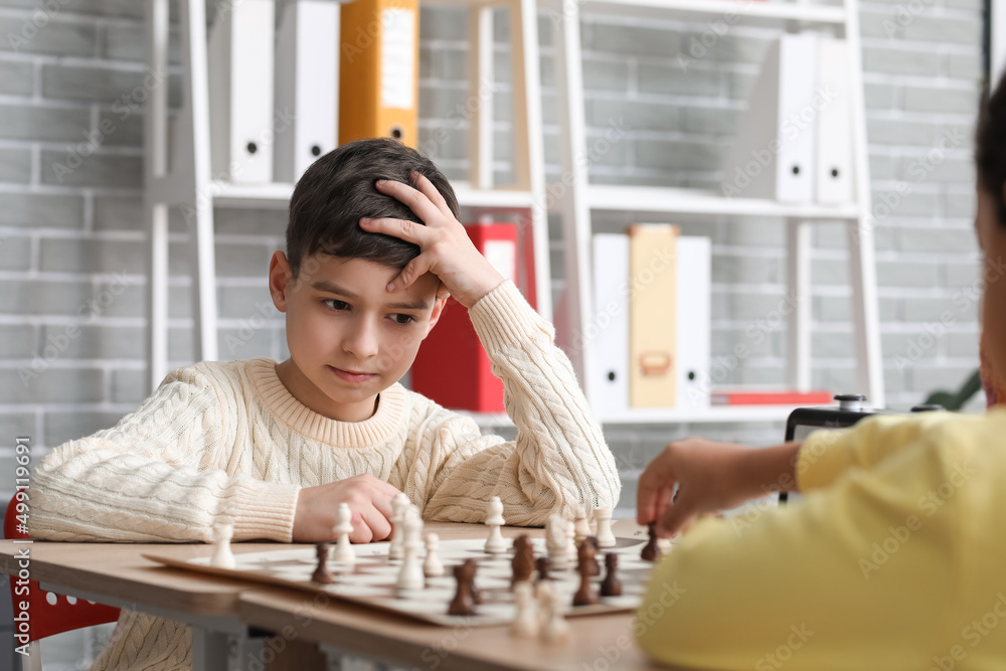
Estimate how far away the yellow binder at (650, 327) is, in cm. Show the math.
Opposite edges: (653, 224), (653, 407)
Physical span: about 30.0 cm
Span in the image = 407 - 224 = 183 px
Focal length: about 2400 px
Depth = focal length * physical span / span in the image = 2400 * 30.0 / 183 = 393.4 cm
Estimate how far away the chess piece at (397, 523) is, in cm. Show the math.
Opposite edges: (401, 492), (398, 559)
Physical span: about 7.5 cm
Span in the image = sqrt((401 - 398)^2 + (559 - 492)^2) = 67 px
Depth = focal length * physical span / span in the image = 2400 * 7.5 / 67 = 268.7 cm
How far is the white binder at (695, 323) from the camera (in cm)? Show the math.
Opposite edges: (694, 236), (692, 409)
Physical span: about 28.7 cm
Span in the image = sqrt((694 - 692)^2 + (409 - 236)^2) = 173 px
Depth = focal length * physical span / span in the image = 2400 * 28.7 / 173 = 398.2 cm
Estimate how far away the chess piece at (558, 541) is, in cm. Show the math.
Opposite edges: (556, 513), (563, 569)
Physical span: about 6.1 cm
Span in the image = sqrt((563 - 556)^2 + (569 - 513)^2) = 56 px
Depth = focal length * physical span / span in the image = 2400 * 6.1 / 56 = 261.4 cm
